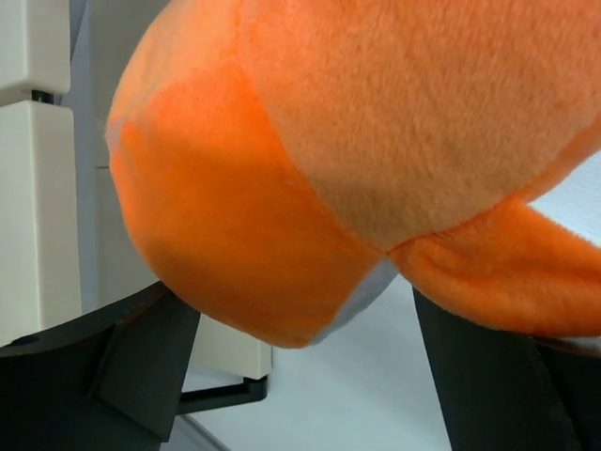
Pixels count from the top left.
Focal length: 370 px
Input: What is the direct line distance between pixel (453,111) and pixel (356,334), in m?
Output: around 0.320 m
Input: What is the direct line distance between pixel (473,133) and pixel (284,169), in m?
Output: around 0.035 m
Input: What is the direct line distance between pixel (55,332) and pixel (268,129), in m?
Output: around 0.065 m
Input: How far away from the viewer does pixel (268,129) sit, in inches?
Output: around 2.9 in
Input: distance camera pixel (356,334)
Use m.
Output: around 0.354 m
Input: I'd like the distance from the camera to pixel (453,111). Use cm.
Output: around 6.0 cm
